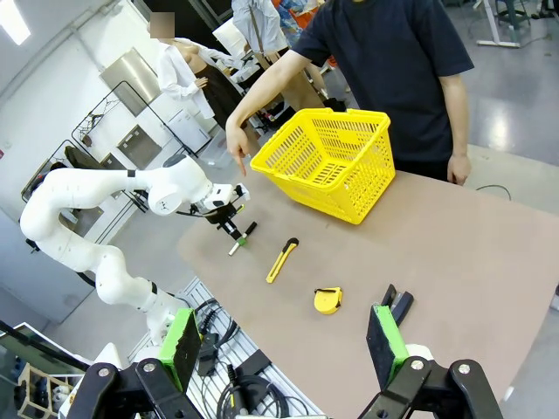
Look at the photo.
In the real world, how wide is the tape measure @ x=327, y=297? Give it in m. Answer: Something like 0.061 m.
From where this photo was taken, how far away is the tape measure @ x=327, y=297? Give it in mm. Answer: The tape measure @ x=327, y=297 sits about 683 mm away.
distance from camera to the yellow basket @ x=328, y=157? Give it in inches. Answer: It's roughly 39.9 in from the lens.
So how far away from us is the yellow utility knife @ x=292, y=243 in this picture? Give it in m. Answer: Looks like 0.870 m.
